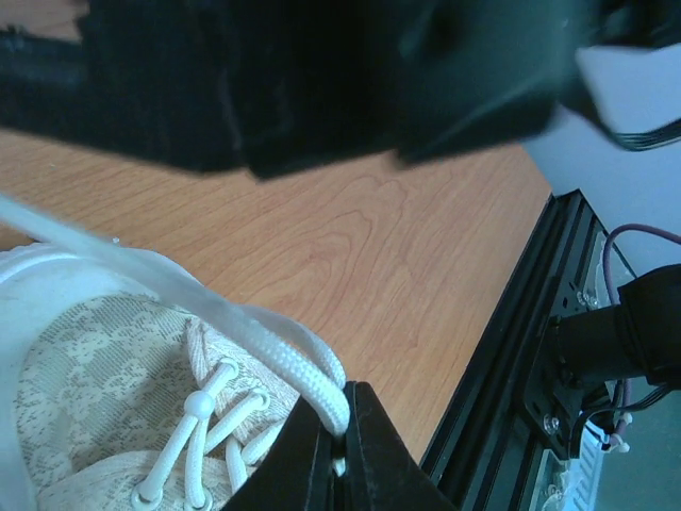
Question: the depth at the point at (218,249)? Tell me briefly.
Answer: Estimated at 9.0 inches.

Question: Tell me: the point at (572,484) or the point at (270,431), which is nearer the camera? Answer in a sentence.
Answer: The point at (270,431) is in front.

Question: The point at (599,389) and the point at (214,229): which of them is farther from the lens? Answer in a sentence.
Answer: The point at (599,389) lies farther out.

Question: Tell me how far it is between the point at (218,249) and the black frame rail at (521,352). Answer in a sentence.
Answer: The distance is about 11.1 inches.

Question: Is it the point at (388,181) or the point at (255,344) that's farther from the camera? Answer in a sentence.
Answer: It would be the point at (388,181).

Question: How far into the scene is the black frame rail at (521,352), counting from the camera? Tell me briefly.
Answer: 14.4 inches from the camera.

